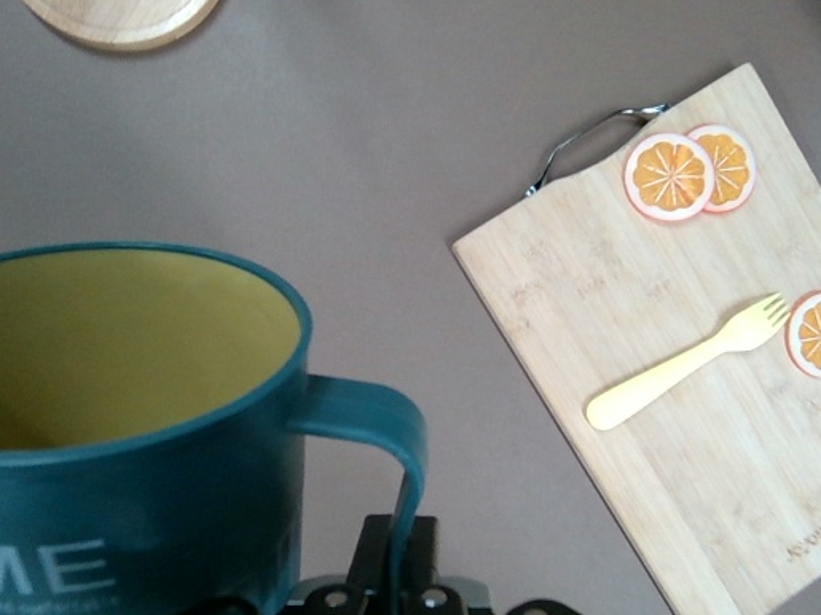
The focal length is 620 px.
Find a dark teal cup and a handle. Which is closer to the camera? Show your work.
Dark teal cup: at (123, 400), depth ≈ 16.1 cm
Handle: at (622, 400), depth ≈ 40.0 cm
Compare the depths: 16.1 < 40.0
Closer: dark teal cup
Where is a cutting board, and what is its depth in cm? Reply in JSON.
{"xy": [761, 470], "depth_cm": 42.0}
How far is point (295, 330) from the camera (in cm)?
13.1
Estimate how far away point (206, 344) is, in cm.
15.5
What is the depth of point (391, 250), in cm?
40.4
